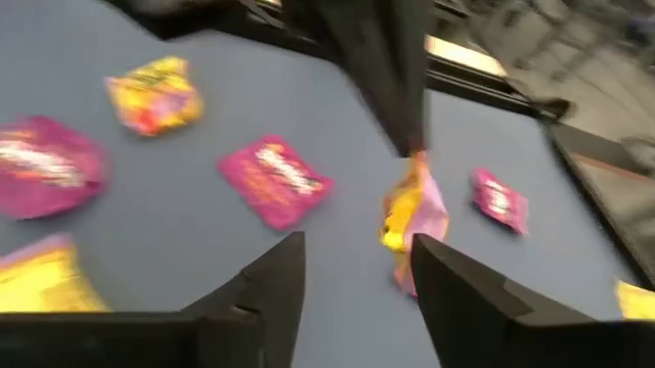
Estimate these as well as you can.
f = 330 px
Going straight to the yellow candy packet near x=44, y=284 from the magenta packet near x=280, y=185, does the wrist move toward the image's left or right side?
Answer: left
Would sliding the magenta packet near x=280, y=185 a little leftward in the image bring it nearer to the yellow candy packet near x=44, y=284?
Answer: yes
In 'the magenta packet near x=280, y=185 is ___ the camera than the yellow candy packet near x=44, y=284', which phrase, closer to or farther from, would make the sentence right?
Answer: farther from
